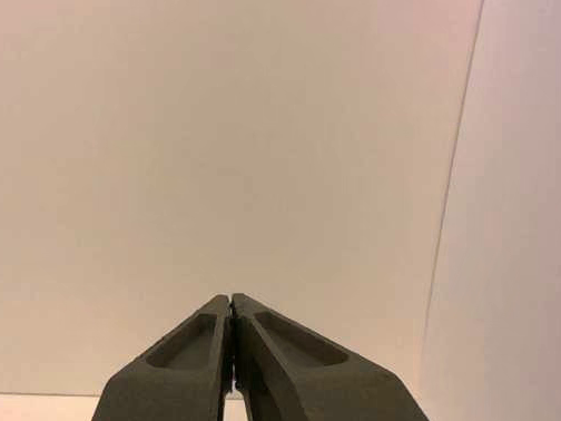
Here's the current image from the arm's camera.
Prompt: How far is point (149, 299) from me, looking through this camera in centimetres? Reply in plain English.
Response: Roughly 45.5 centimetres.

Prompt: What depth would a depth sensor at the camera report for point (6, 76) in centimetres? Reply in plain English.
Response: About 36.9 centimetres from the camera.

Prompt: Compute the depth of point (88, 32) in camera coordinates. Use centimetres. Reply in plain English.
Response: It's about 36.8 centimetres away.

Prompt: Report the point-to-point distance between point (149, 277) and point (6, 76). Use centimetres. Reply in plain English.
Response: approx 22.1 centimetres

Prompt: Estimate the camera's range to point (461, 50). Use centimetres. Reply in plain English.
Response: The depth is 42.0 centimetres.

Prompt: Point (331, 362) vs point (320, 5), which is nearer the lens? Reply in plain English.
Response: Point (331, 362) is the nearer one.

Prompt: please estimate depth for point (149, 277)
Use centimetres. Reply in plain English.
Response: It's 44.8 centimetres away.

